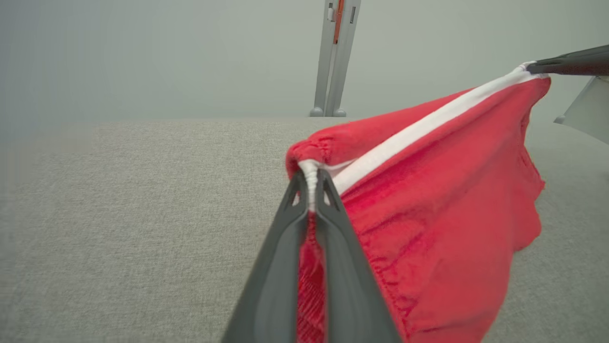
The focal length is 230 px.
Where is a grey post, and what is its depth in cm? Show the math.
Pixel: (335, 57)
Edge pixels: (319, 56), (349, 60)
Size in pixels = sqrt((349 - 319)**2 + (60 - 56)**2) = 30 px
Real size ~ 7.9 cm
Distance from the camera = focal length * real size / size in pixels = 230 * 7.9 / 30 = 60.6 cm
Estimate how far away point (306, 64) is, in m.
0.609
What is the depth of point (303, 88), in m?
0.650
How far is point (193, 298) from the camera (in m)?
0.152
